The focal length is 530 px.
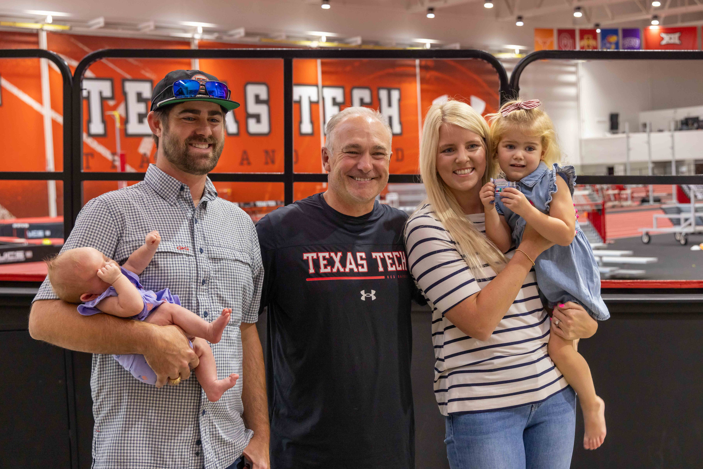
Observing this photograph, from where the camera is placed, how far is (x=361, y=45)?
1112 centimetres

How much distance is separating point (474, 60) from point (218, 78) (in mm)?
2677

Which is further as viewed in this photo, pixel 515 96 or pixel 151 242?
pixel 515 96

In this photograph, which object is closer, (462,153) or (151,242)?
(151,242)

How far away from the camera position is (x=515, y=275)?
1553 mm

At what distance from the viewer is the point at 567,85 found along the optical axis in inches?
574

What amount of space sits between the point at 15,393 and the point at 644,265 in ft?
24.4

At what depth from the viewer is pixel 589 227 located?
734cm

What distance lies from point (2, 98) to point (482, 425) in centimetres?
796

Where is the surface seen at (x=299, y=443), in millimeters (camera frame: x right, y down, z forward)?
(-167, 673, 1705)

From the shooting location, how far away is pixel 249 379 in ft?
5.77

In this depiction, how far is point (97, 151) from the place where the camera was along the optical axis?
4289 millimetres

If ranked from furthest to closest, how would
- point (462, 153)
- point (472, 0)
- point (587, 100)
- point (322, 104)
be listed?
point (587, 100) → point (472, 0) → point (322, 104) → point (462, 153)

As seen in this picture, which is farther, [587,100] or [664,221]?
[587,100]

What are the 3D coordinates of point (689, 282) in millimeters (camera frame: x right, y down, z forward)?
(1741, 247, 2719)

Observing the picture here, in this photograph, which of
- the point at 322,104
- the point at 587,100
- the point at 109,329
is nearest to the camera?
the point at 109,329

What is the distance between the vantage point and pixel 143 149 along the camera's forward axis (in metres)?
6.39

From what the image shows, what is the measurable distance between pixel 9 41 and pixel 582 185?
29.1 ft

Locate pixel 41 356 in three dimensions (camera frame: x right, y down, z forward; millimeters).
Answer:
(-1549, 609, 2637)

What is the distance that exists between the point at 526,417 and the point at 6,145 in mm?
7836

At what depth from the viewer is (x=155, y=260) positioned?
4.89 feet

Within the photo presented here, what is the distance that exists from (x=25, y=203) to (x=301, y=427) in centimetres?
376

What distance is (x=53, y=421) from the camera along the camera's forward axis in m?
2.65
